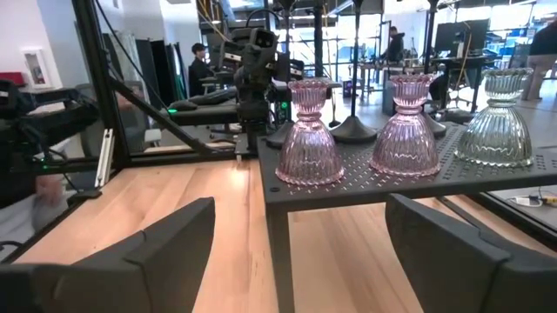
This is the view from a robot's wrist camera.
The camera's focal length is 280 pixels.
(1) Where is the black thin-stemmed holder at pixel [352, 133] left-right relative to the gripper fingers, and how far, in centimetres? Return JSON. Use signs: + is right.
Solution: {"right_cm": 9.1}
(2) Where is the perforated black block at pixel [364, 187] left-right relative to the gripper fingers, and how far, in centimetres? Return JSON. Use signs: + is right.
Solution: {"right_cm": 6.6}
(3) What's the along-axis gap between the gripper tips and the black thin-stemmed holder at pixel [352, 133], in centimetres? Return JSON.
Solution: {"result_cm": 26.9}
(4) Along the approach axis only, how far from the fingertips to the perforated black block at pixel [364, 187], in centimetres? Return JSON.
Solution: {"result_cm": 12.8}
